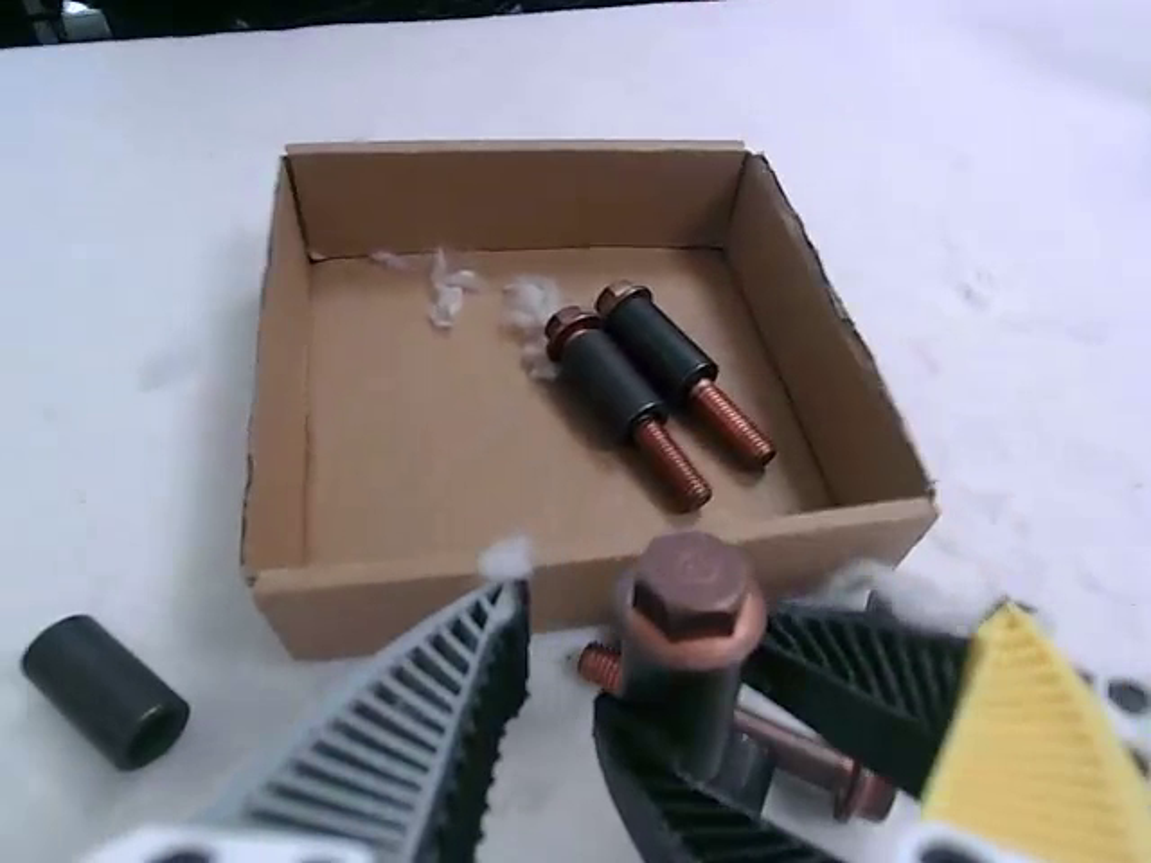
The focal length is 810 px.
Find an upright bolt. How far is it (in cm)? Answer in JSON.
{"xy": [693, 603], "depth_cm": 10.4}
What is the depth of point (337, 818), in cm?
8.3
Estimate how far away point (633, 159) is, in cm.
28.2
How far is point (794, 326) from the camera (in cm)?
25.6
